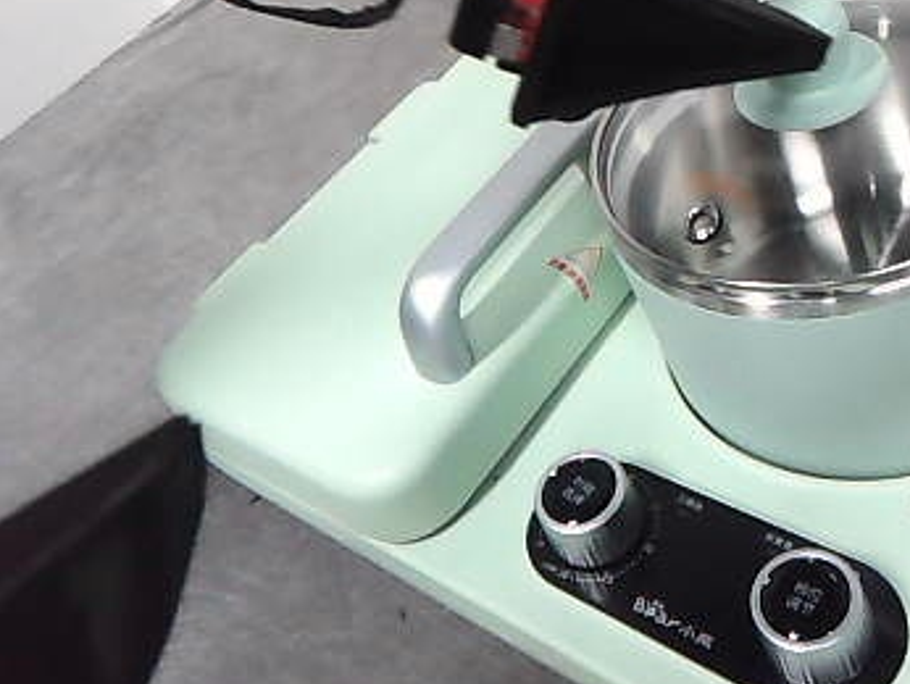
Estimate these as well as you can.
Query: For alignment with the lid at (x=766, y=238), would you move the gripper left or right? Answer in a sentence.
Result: In this image, the lid sits on the gripper's right.
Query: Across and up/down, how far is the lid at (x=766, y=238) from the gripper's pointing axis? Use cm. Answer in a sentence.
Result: The alignment correction needed for the lid at (x=766, y=238) in the gripper's own frame is 6.3 centimeters to the right and 8.2 centimeters down.
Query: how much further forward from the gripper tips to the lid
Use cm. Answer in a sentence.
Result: Along the tool axis, the lid sits beyond the tool tip by 23.2 centimeters.
